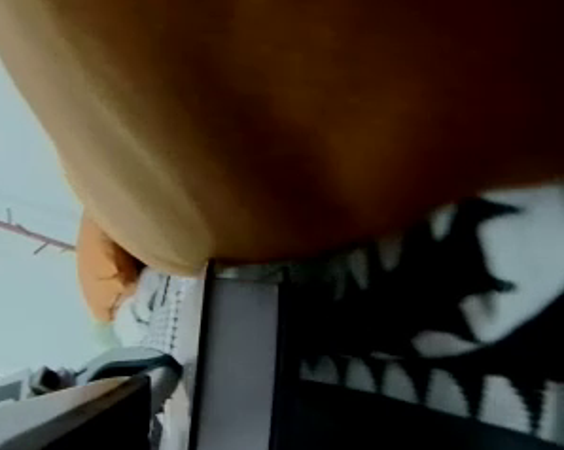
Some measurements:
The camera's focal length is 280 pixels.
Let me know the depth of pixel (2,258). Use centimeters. roughly 101.0 centimeters
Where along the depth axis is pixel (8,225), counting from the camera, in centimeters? roughly 97.3 centimeters
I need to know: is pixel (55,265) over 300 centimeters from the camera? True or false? false
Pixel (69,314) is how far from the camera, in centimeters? roughly 113.4 centimeters
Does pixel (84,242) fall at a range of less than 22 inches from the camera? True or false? false
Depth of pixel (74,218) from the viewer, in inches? roughly 51.0 inches
